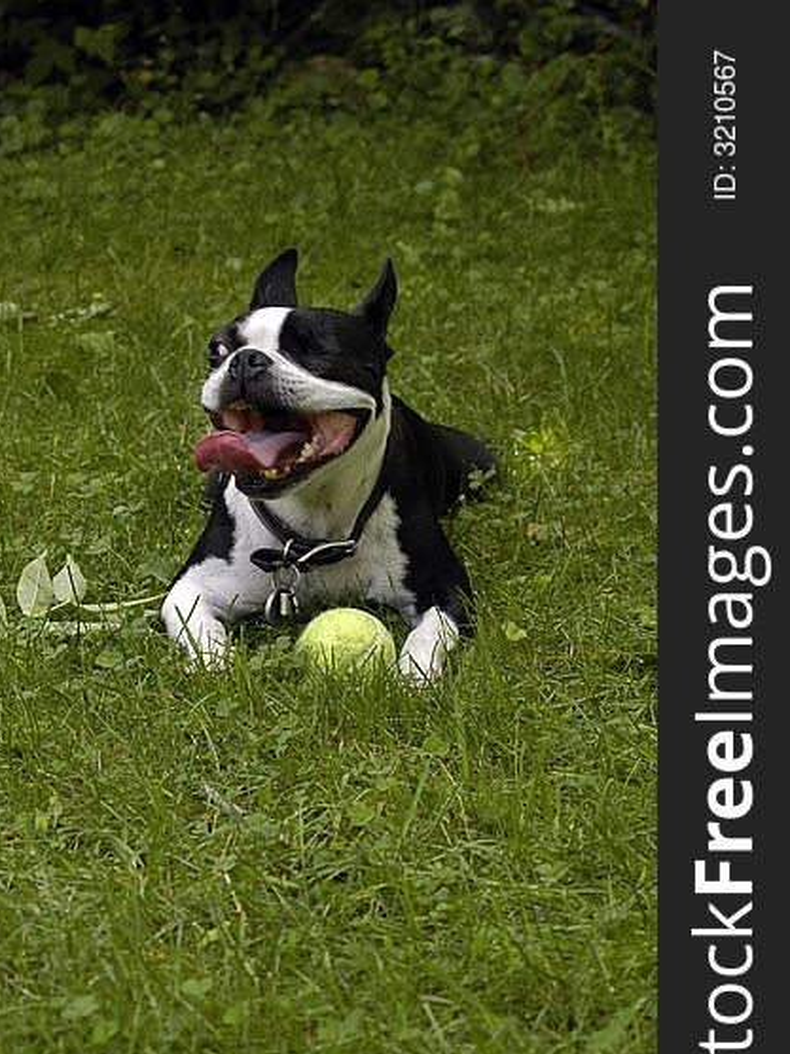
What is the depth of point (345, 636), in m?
3.771
